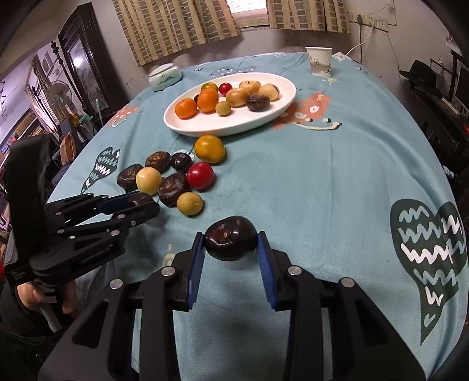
Question: If they were exactly equal in size, which would fill less of the frame: the small tan round fruit @ x=189, y=204 or the orange @ x=186, y=107?
Answer: the orange

Question: If someone denied that the small tan round fruit @ x=189, y=204 is nearer the camera than the orange @ x=186, y=107, would they be wrong or right?
Answer: wrong

